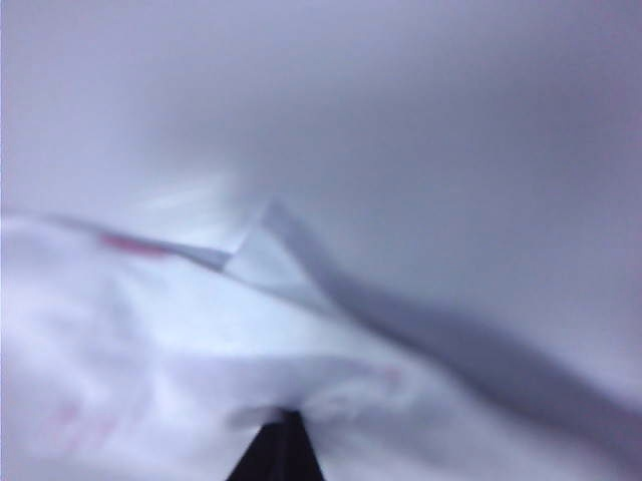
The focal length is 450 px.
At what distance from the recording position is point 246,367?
0.110m

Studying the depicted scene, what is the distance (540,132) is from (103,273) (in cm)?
10.3

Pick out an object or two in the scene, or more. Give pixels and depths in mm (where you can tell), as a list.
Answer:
- table [421,120]
- wet wipes [151,342]: 112 mm

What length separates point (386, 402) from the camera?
0.343 ft

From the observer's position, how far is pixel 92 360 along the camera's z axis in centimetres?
11.5

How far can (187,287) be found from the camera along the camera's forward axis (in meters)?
0.111

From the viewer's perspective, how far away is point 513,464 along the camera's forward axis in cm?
10.5

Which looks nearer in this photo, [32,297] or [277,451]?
[277,451]

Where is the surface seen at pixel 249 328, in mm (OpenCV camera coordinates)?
(-19, 21, 109)

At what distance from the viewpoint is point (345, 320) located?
0.350 ft

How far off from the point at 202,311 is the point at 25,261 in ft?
0.152

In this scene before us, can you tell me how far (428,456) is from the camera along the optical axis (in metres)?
0.106

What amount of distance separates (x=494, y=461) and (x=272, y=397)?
0.174 ft

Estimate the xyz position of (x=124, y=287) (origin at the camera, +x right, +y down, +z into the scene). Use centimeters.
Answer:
(-5.0, 1.2, 11.2)

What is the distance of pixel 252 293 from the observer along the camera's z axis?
10.9 cm
